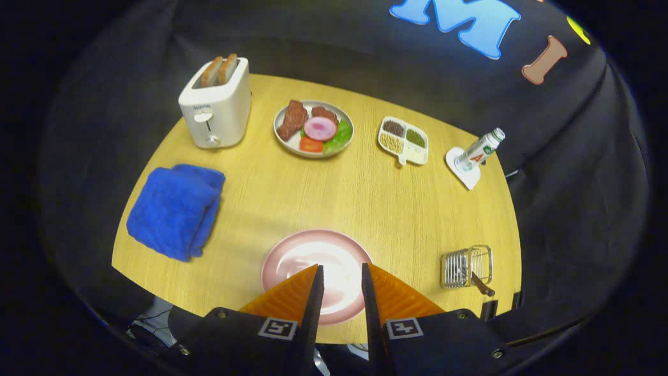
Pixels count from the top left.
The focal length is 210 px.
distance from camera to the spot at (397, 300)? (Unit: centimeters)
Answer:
roughly 9.1 centimeters
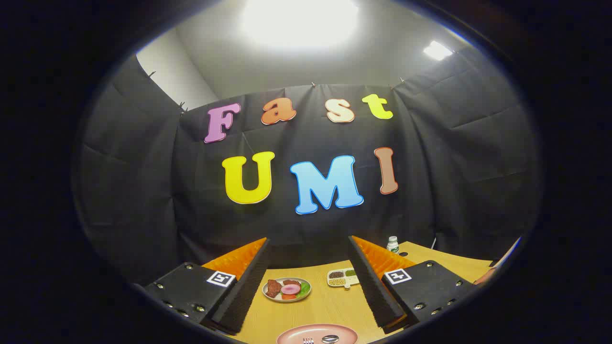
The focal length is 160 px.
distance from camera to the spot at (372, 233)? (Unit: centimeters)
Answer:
roughly 84.2 centimeters
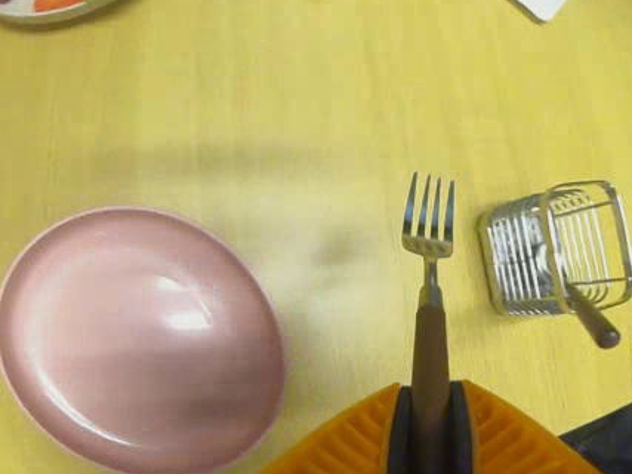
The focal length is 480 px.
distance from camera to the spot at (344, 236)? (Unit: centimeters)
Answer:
roughly 37.9 centimeters
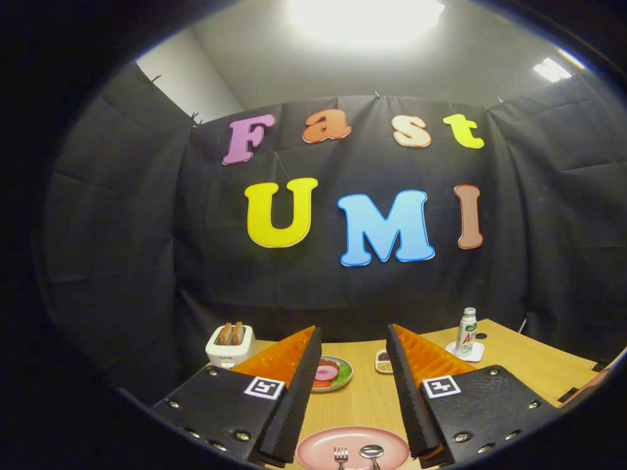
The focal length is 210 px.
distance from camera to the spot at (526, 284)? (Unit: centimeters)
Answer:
roughly 65.9 centimeters
